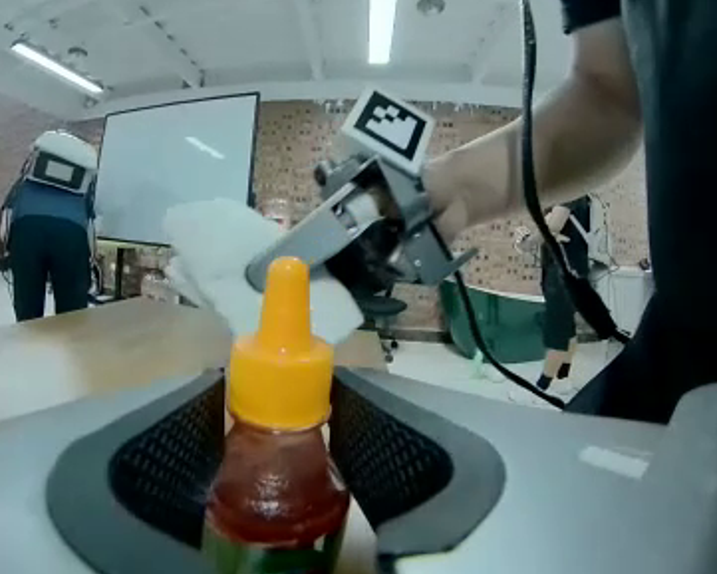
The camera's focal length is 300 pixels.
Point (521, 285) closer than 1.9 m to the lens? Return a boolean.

False

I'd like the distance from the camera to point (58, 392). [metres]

0.22 m

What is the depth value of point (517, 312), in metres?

2.60 m

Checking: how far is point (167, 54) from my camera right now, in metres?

2.09 m

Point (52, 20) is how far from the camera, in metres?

1.15 m

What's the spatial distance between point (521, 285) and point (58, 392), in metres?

3.72 m

